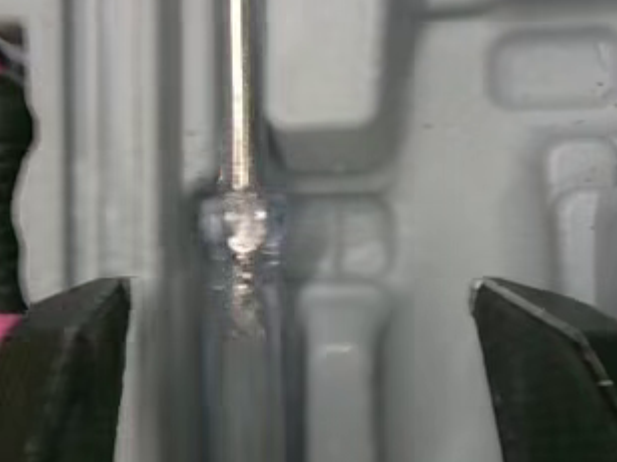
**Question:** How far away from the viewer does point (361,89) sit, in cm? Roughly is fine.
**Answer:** 11 cm.

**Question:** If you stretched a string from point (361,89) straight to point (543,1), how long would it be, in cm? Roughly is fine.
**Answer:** 3 cm.

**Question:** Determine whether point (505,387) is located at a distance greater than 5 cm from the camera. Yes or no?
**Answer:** Yes.

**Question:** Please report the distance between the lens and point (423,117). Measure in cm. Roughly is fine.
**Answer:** 11 cm.

